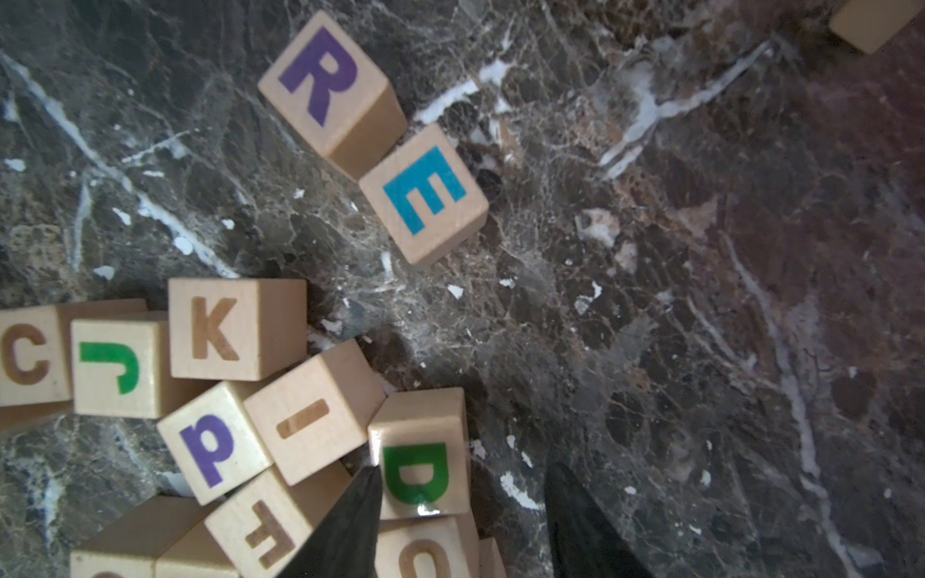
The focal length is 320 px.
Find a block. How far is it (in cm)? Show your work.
Position in the image: (325, 87)
Edge pixels: (299, 134), (373, 62)
Apparent size = √((373 - 299)² + (134 - 62)²) = 103 px
True size ≈ 2.9 cm
Depth = focal length × true size / apparent size = 320 × 2.9 / 103 = 9.0 cm
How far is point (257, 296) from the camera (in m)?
0.101
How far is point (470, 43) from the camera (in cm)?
12.1
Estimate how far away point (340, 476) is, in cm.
12.5
